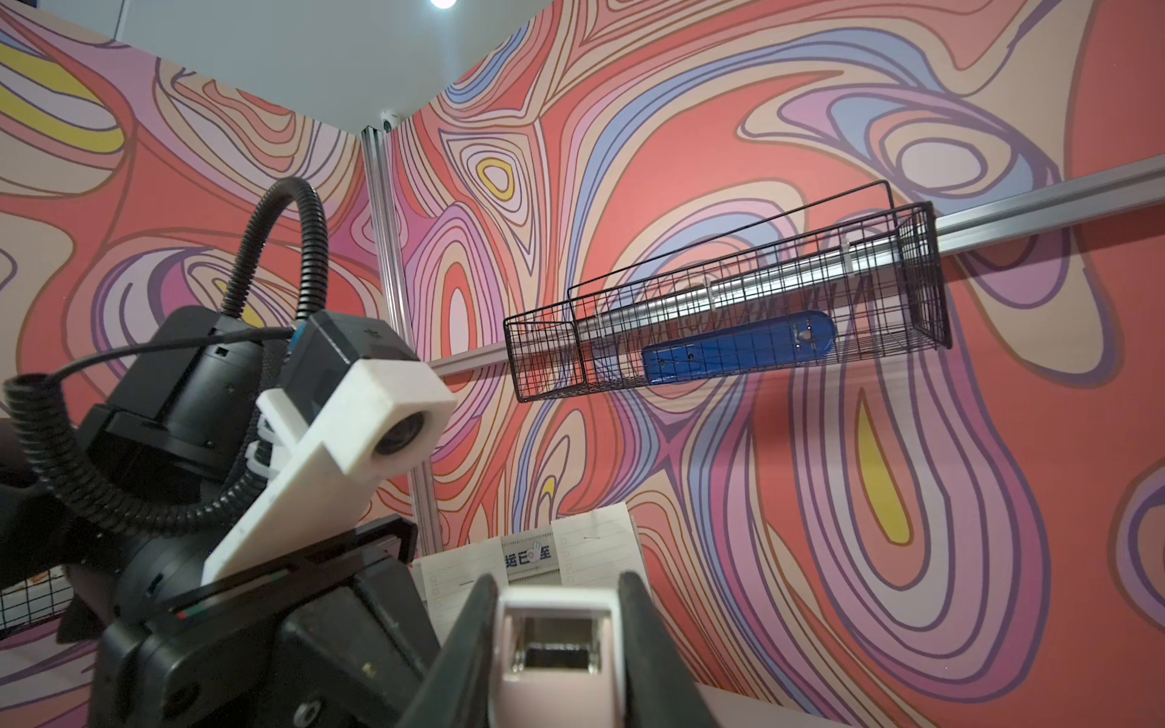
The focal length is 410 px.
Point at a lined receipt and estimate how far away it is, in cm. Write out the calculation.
Position in the image: (596, 539)
Endpoints: (558, 559), (638, 542)
Apparent span = sqrt((638 - 558)^2 + (559 - 542)^2) = 82 px
True span: about 7.2 cm
Depth = focal length * true span / apparent span = 410 * 7.2 / 82 = 36.0 cm
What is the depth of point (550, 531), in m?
0.37
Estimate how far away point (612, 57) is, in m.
0.59
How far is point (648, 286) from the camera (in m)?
0.56
